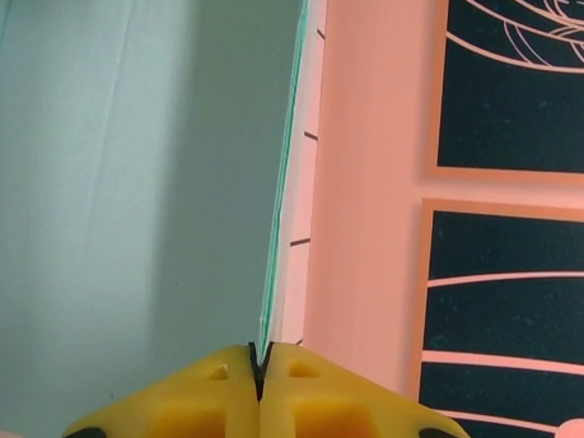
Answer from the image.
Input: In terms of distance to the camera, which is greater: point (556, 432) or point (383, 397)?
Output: point (556, 432)
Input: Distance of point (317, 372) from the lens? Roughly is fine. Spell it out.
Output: eight centimetres
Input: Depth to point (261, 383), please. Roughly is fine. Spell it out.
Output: eight centimetres
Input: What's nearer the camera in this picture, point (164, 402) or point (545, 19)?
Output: point (164, 402)
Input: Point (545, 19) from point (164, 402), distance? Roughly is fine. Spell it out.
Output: fifty-two centimetres
